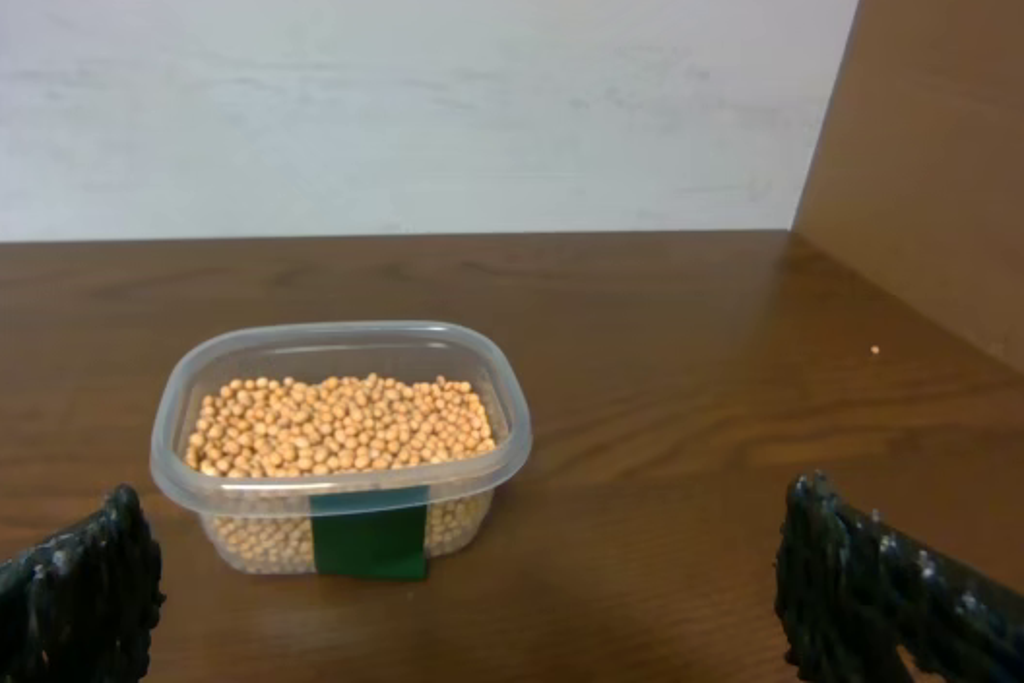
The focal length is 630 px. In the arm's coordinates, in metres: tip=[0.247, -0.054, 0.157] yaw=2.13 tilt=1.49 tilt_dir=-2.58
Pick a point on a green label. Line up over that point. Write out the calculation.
Green label: at (369, 544)
Where the gripper would land: below the image
Error right in the image ≈ -0.033 m
Error up in the image ≈ 0.119 m
Image right, in the arm's axes = (cos(yaw), sin(yaw)) = (cos(2.13), sin(2.13)) = (-0.531, 0.848)
Image up, in the arm's axes = (-sin(yaw), cos(yaw)) = (-0.848, -0.531)
Move = error right × image right + error up × image up = -0.033 × (-0.531, 0.848) + 0.119 × (-0.848, -0.531) = (-0.083, -0.091) m
New position = tip + move = (0.247, -0.054) + (-0.083, -0.091) = (0.164, -0.145) m
Length of the move = √((-0.083)² + (-0.091)²) = 0.123 m
Already lined up (within 0.02 m)? 0.123 ≥ 0.02, so no
